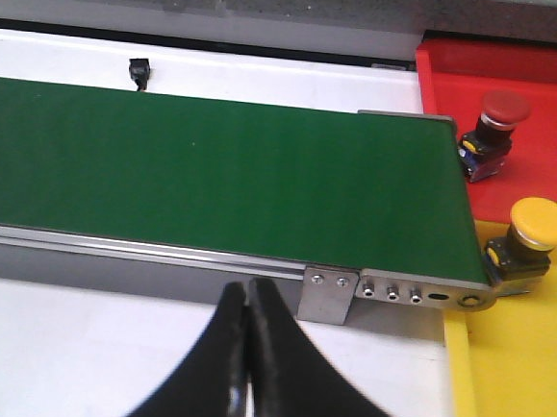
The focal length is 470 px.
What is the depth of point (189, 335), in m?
0.33
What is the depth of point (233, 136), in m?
0.36
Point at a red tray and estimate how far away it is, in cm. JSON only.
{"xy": [457, 69], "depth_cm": 52.7}
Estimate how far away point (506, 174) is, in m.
0.43
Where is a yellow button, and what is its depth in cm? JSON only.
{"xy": [532, 214], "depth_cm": 30.7}
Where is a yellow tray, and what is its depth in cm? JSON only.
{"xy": [502, 346], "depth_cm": 32.7}
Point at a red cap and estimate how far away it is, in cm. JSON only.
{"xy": [504, 106], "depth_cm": 37.7}
